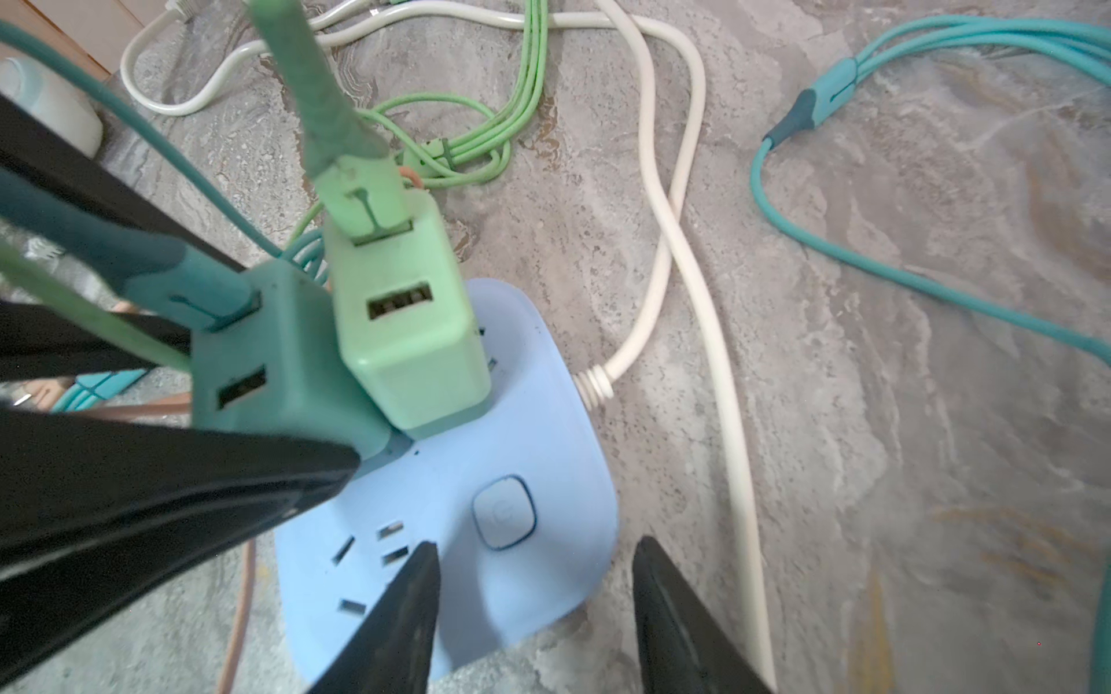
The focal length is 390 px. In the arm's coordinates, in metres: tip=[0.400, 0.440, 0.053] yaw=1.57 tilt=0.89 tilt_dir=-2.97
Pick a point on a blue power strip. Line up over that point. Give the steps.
Blue power strip: pixel (516, 420)
Spot straight below the gripper: (525, 559)
Error right in the picture ~ -0.003 m
Error up in the picture ~ 0.032 m
Picture right, in the arm's axes = (cos(yaw), sin(yaw)) = (cos(1.57), sin(1.57)) = (0.001, 1.000)
Picture up, in the arm's axes = (-sin(yaw), cos(yaw)) = (-1.000, 0.001)
Move = error right * picture right + error up * picture up = -0.003 * (0.001, 1.000) + 0.032 * (-1.000, 0.001) = (-0.032, -0.003) m
Goal = tip + move = (0.400, 0.440) + (-0.032, -0.003) = (0.368, 0.437) m
Distance to move = sqrt((-0.032)**2 + (-0.003)**2) = 0.032 m
Lined up to begin with (within 0.02 m)? 0.032 >= 0.02, so no
